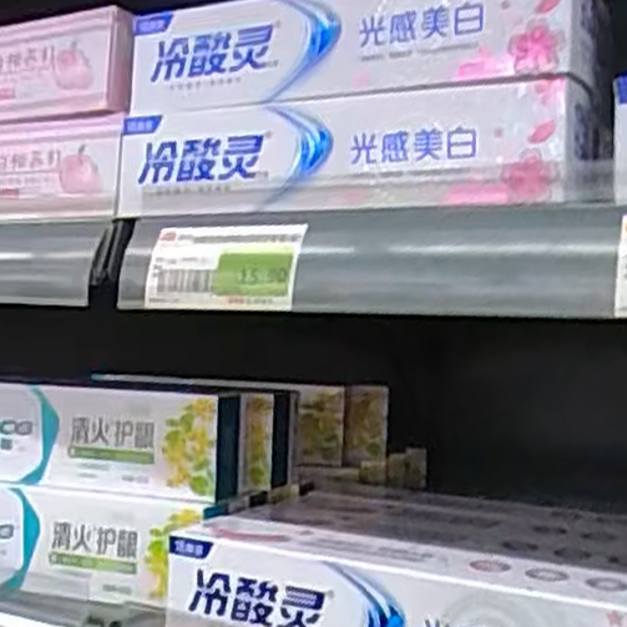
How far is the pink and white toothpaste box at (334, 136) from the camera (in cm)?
42.6
